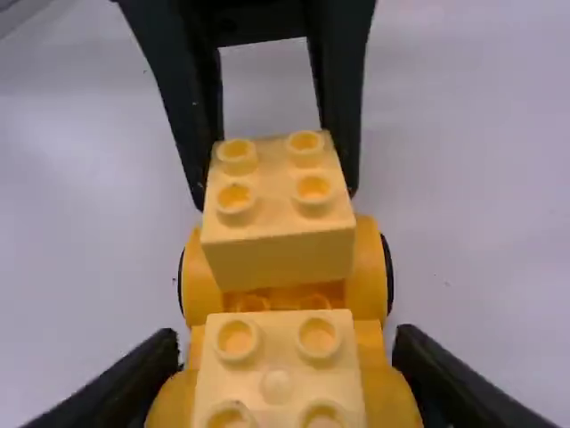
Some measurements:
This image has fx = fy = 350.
Distance of the block at (280, 223) from the lens?
(A) 2.9 inches (B) 1.8 inches
(A) 2.9 inches
Not the length, the width: how wide is the block at (280, 223)?
(A) 0.6 inches (B) 1.3 inches
(B) 1.3 inches
